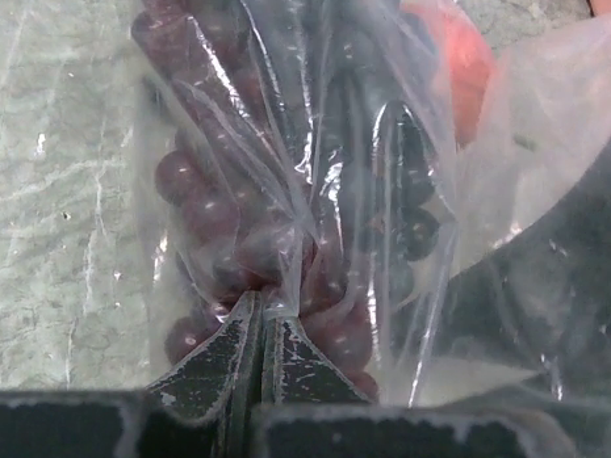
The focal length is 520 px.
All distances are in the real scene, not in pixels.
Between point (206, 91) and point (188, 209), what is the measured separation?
0.036 m

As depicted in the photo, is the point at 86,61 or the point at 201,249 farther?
the point at 86,61

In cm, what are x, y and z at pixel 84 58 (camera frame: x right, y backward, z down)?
(-7.8, -18.1, -6.0)

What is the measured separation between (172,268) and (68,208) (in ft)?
0.127

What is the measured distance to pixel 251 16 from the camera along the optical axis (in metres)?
0.156

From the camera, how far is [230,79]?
0.507 ft

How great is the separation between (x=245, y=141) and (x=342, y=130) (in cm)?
2.8

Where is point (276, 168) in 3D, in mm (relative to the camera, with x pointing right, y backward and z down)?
(-8, -146, -17)

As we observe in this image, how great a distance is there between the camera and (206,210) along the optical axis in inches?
5.84

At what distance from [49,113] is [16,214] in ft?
0.120

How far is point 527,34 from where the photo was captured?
1.066 feet

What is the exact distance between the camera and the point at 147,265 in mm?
173

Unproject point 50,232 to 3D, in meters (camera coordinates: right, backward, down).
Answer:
(-0.081, -0.160, 0.001)

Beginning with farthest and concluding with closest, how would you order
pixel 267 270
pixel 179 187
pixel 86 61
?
pixel 86 61, pixel 179 187, pixel 267 270

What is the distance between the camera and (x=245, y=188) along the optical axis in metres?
0.146

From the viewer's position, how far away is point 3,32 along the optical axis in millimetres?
169

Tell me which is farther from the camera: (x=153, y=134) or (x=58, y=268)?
(x=153, y=134)

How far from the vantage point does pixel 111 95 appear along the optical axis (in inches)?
7.16

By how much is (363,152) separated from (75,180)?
9.5 cm

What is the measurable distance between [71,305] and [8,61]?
3.29 inches

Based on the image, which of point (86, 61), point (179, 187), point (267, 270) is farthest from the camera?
point (86, 61)

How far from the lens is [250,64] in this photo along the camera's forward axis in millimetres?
154

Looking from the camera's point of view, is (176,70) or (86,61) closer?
(176,70)
